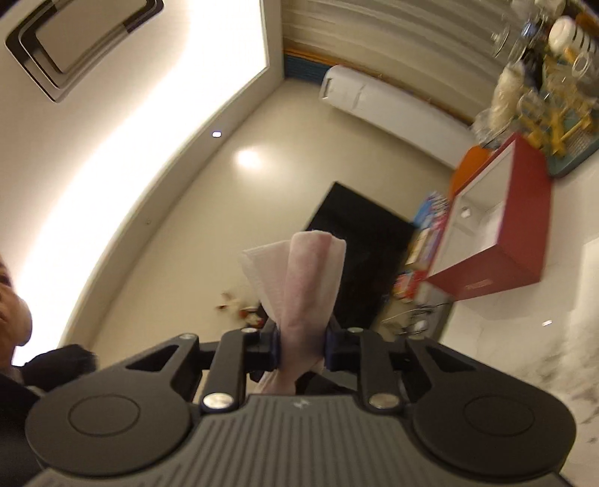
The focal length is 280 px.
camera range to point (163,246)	185 cm.
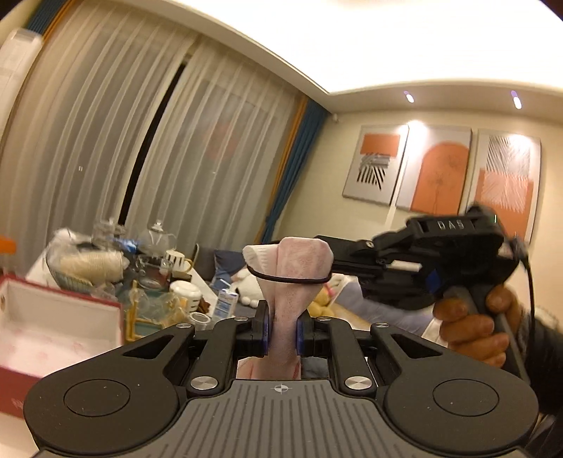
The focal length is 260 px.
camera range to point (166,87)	173 cm.
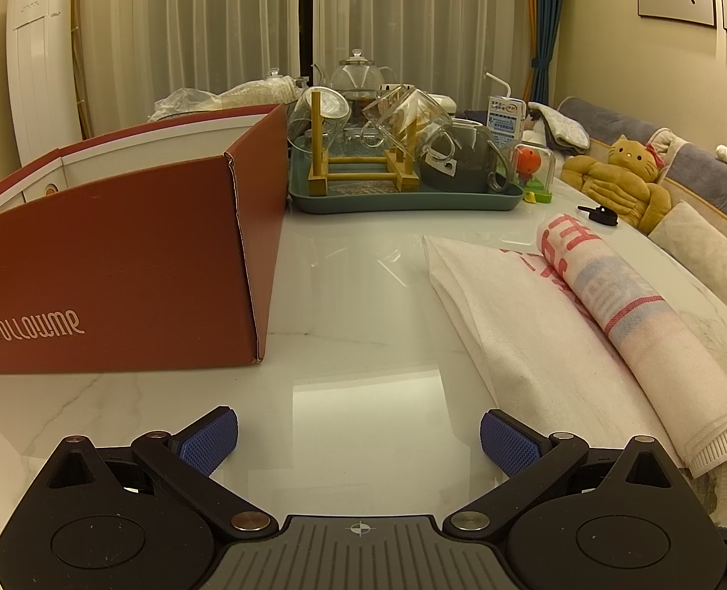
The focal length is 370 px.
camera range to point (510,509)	6 cm.
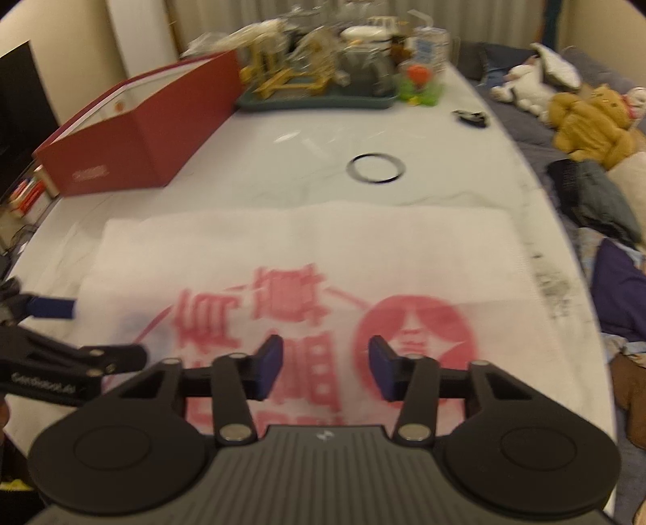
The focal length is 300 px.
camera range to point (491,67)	117 cm.
